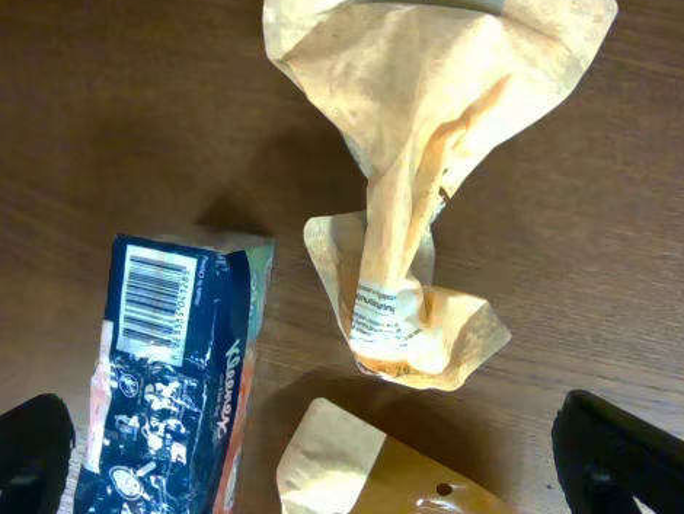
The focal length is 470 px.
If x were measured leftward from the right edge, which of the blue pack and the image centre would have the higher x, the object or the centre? the object
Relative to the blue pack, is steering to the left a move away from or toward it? toward
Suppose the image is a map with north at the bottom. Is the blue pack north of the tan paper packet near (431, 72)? yes
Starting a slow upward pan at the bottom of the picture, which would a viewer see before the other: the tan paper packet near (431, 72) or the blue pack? the blue pack
